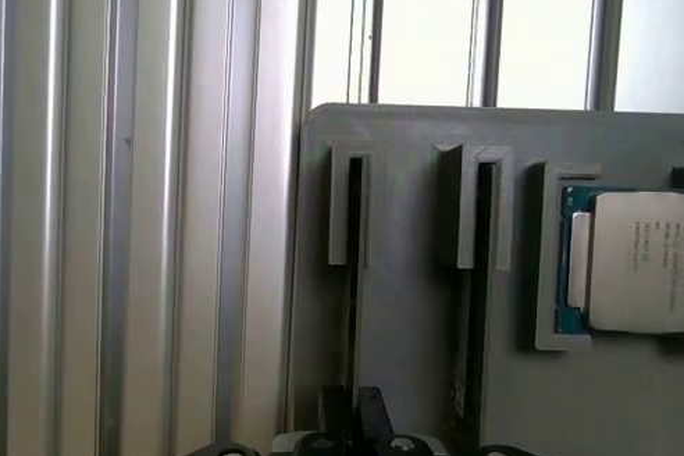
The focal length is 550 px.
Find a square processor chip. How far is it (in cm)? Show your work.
Position in the image: (647, 253)
Edge pixels: (644, 333), (647, 191)
Size in pixels = √((647 - 644)² + (333 - 191)²) = 142 px
True size ≈ 4.3 cm
Distance = focal length · true size / size in pixels = 550 · 4.3 / 142 = 16.7 cm
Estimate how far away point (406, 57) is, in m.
0.180
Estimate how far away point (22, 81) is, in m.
0.181
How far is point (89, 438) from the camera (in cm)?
18.6
